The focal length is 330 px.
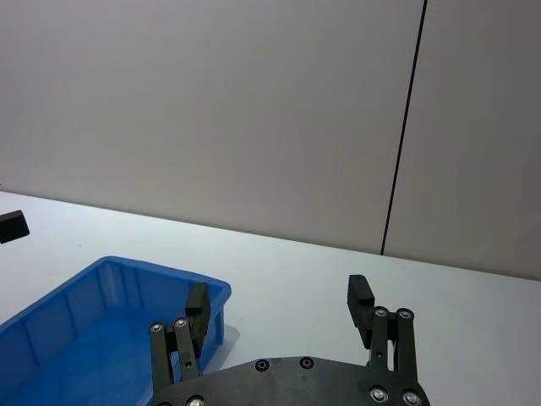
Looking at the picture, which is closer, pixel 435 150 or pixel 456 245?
pixel 435 150

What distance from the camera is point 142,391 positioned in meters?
0.324

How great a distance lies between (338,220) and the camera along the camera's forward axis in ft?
1.891

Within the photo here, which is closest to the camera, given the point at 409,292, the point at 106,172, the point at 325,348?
the point at 325,348

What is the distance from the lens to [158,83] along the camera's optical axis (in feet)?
1.913

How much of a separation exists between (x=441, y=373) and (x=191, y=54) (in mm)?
565

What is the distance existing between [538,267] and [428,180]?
0.210 meters

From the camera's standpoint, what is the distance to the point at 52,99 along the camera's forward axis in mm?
658

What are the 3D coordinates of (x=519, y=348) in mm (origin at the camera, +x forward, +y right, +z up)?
(381, 289, -168)

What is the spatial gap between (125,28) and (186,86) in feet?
0.469

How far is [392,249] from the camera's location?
56.4 centimetres

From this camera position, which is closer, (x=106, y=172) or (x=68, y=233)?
(x=68, y=233)

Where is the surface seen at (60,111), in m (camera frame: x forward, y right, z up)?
(0.664, -0.419, 0.186)

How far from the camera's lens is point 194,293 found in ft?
0.513

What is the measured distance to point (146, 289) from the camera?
0.408 metres

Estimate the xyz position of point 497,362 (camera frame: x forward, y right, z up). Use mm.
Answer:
(363, 252, -175)

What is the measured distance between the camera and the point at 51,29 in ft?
1.985

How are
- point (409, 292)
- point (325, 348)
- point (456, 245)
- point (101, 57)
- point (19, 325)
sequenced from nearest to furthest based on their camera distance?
point (19, 325) → point (325, 348) → point (409, 292) → point (456, 245) → point (101, 57)

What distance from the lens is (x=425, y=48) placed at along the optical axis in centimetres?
44.7

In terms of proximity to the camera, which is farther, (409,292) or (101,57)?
(101,57)

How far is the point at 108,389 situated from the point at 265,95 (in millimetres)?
443

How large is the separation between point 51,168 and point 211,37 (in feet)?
1.570

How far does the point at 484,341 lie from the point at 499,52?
36.0 cm
